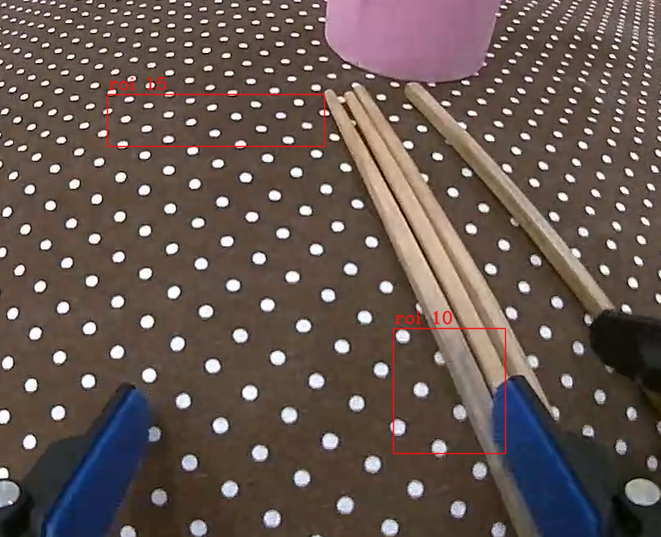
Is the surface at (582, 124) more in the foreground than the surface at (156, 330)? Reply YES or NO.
NO
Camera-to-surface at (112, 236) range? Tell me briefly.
Depth: 15.1 cm.
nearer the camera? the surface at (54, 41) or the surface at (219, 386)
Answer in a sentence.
The surface at (219, 386) is in front.
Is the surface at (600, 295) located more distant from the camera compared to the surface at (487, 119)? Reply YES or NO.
NO
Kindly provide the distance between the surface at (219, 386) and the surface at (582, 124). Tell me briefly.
Looks like 18.7 cm.
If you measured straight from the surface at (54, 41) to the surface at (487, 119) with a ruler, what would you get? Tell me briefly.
~21.9 cm
